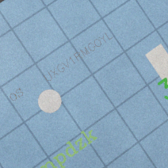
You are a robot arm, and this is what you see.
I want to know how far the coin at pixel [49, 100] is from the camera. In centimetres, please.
31.5 centimetres
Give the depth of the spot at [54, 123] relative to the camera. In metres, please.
0.318 metres
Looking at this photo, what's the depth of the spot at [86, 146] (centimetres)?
32.2 centimetres
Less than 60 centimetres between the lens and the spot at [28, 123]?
yep
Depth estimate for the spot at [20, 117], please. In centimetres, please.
31.3 centimetres
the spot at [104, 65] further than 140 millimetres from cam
yep
